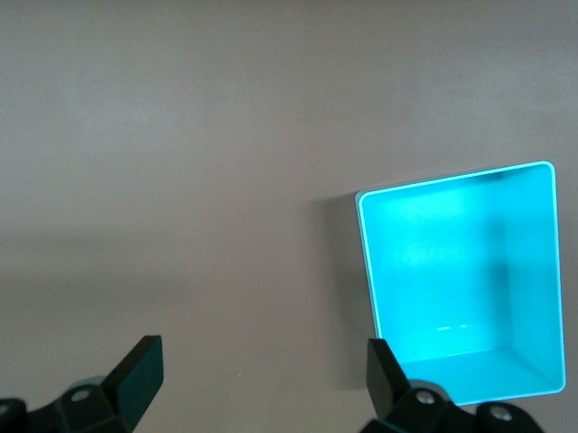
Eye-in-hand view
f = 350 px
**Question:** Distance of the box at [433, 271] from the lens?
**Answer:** Roughly 55.5 centimetres from the viewpoint.

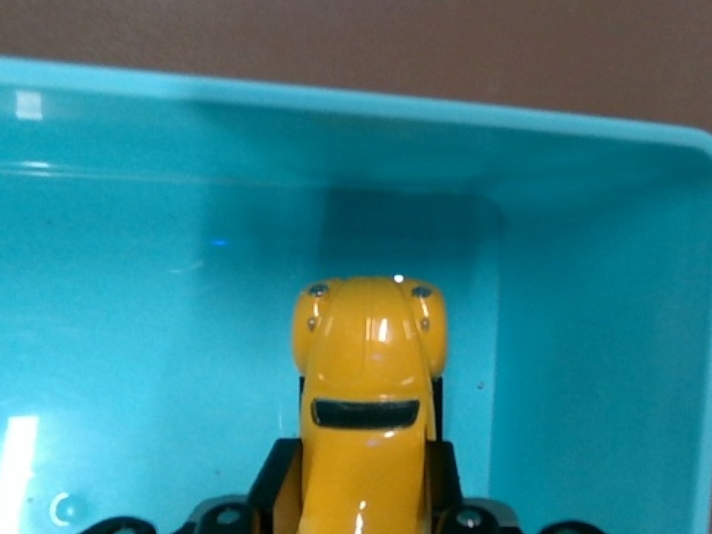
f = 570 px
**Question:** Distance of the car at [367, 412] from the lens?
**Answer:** Roughly 15.1 centimetres from the viewpoint.

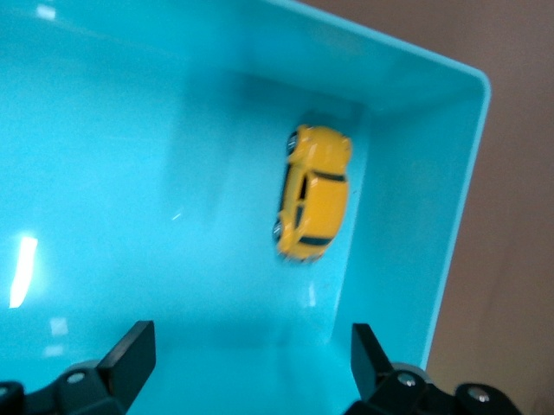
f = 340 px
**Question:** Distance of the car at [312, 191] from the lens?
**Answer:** Roughly 24.8 centimetres from the viewpoint.

